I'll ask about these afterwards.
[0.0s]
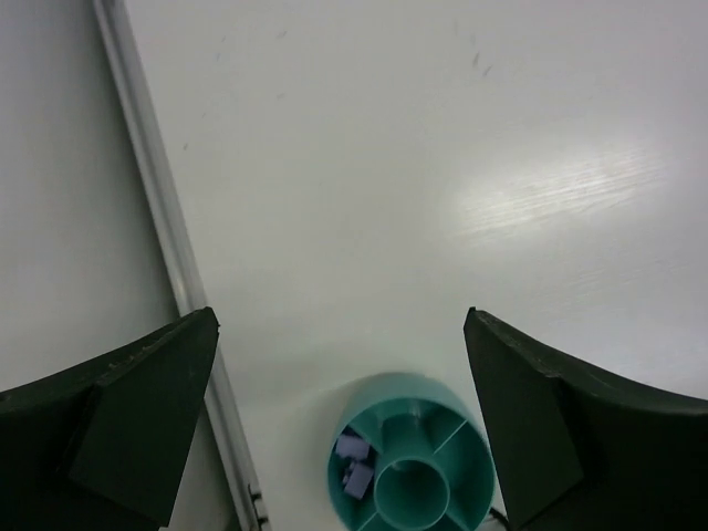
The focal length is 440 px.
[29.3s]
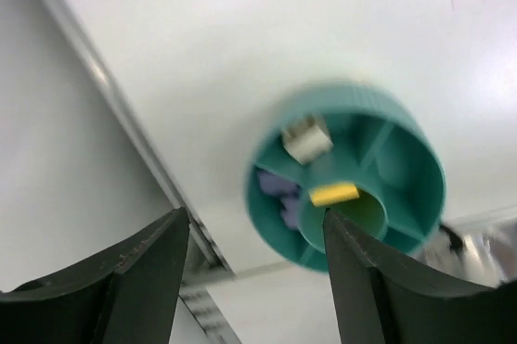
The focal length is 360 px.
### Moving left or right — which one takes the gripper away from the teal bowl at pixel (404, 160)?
Left

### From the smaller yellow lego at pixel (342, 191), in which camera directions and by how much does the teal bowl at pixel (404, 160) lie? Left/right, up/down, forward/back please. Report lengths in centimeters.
Right 7.0 cm, up 2.3 cm, forward 7.8 cm

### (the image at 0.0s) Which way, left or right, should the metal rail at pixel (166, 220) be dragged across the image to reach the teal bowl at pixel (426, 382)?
Right

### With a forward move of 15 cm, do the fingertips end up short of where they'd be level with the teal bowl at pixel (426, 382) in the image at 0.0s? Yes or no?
No

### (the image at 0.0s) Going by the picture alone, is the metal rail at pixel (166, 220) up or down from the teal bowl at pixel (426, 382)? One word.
Up

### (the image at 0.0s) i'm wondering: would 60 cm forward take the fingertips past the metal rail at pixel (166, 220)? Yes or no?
Yes

